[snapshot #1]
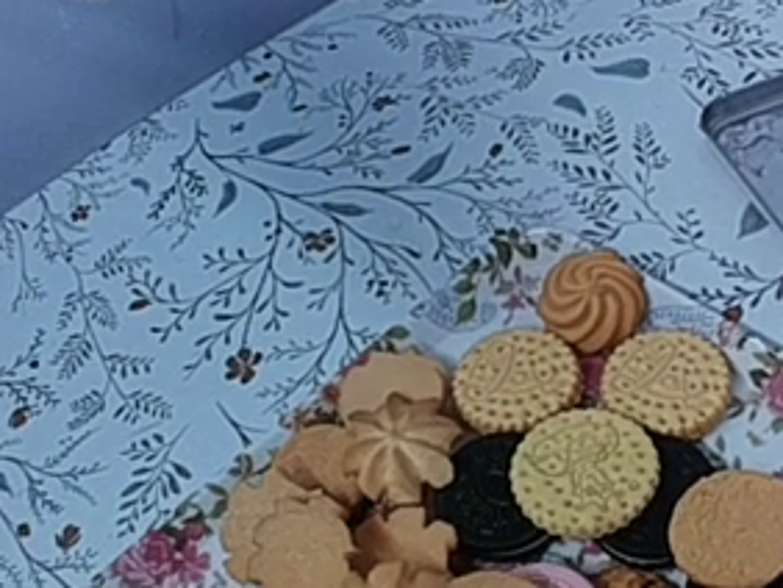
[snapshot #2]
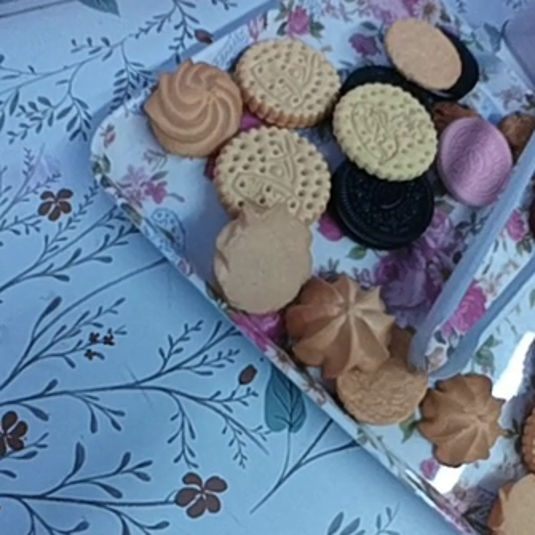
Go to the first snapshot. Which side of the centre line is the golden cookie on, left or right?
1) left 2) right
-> 2
